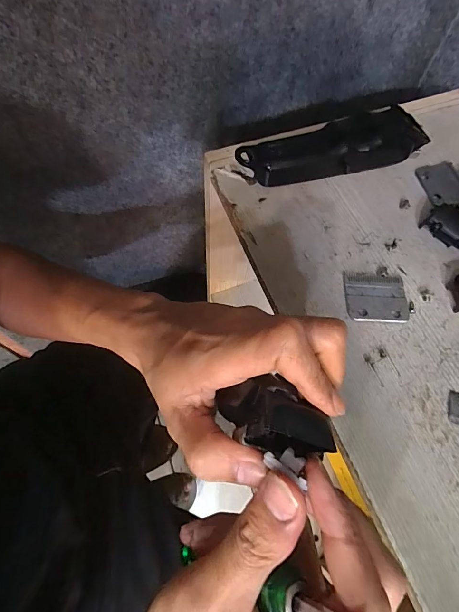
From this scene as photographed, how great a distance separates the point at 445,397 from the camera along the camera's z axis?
0.251 m

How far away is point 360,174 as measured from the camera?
329mm

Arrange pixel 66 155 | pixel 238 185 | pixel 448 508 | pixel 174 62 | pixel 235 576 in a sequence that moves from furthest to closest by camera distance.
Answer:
pixel 66 155, pixel 174 62, pixel 238 185, pixel 448 508, pixel 235 576

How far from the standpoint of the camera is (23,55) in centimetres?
30.7

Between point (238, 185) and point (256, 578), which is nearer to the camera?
point (256, 578)

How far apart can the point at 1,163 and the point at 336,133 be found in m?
0.369

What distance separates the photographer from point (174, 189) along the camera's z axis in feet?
1.764

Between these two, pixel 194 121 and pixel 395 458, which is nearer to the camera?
pixel 395 458

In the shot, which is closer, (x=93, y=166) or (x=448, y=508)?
(x=448, y=508)

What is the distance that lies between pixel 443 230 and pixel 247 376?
22.7 centimetres

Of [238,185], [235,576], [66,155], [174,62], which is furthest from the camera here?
[66,155]

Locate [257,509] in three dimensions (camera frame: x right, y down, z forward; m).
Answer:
(0.012, 0.085, 0.155)

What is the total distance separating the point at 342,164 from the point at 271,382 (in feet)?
0.721

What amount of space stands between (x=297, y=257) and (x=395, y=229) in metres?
0.092

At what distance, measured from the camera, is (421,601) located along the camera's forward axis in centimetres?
20.7

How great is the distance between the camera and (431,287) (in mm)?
284

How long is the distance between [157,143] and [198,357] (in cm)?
37.4

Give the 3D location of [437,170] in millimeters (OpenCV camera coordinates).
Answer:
(199, -131, 333)

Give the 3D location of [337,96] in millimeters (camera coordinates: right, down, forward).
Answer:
(156, -305, 493)

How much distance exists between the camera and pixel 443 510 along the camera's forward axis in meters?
0.226

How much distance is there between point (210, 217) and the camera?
0.394 meters

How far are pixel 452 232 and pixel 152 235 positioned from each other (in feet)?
1.537

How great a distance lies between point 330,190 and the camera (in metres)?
0.319
